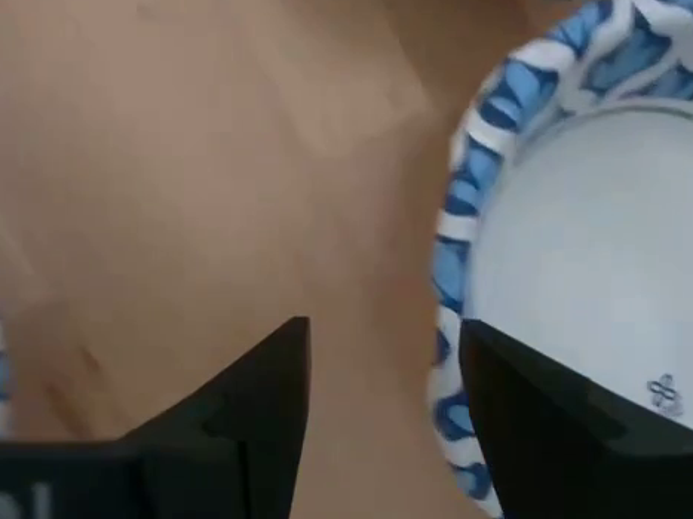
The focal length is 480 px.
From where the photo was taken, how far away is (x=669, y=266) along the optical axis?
0.553 ft

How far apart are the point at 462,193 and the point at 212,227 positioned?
0.082 meters

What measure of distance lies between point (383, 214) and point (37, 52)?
12.7 cm

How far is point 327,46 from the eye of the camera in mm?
165

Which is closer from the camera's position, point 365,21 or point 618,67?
point 618,67

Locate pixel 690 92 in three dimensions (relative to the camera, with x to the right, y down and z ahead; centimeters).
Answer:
(11.6, -5.6, 15.8)

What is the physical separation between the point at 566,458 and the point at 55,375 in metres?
0.153

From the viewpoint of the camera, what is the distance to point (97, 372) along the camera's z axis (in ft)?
0.509

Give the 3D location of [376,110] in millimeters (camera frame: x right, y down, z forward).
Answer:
(10, -52, 165)

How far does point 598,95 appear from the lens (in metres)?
0.155

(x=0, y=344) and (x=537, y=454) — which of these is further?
(x=0, y=344)

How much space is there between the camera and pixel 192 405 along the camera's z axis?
2.54 inches

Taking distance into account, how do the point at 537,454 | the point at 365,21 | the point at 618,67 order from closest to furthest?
1. the point at 537,454
2. the point at 618,67
3. the point at 365,21

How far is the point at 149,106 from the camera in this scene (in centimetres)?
16.0

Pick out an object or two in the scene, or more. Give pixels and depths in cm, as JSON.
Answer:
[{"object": "bowl", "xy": [647, 242], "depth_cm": 16.8}]

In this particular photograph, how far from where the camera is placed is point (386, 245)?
16.3cm

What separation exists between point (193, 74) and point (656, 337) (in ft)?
0.606

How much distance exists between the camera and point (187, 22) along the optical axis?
162mm
